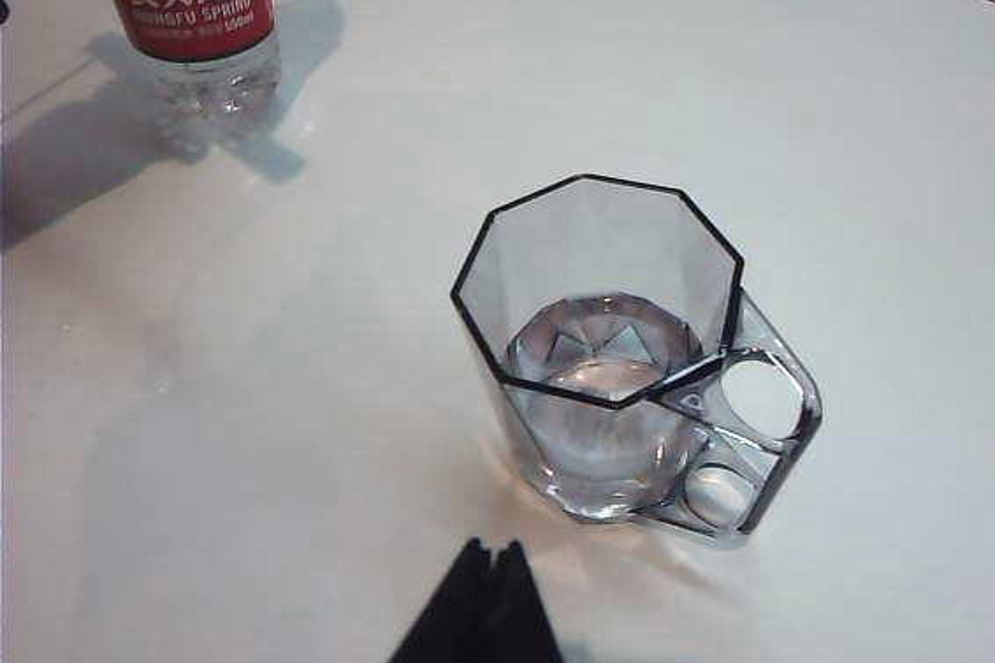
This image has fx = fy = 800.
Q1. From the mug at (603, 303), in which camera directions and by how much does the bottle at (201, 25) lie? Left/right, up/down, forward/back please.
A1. 16.5 cm left / 11.2 cm up / 5.4 cm forward

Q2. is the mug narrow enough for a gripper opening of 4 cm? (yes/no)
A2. No

